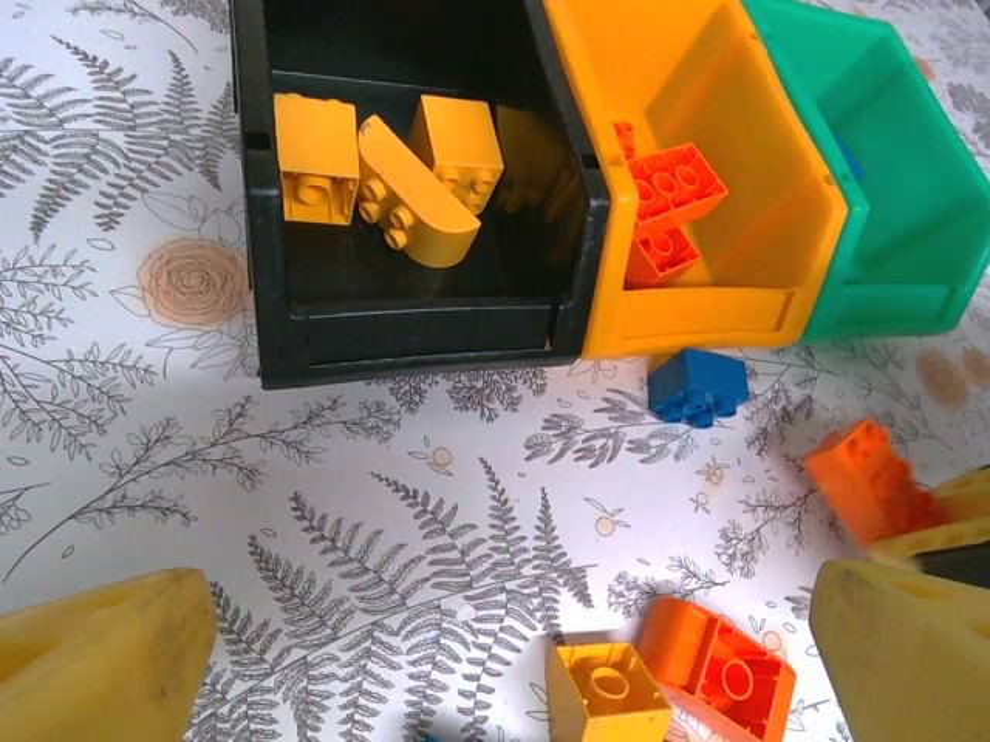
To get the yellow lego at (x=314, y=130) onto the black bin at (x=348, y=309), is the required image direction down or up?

down

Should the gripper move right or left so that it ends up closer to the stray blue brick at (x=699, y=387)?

right

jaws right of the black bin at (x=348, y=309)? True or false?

True

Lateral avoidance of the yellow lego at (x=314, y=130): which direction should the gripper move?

right

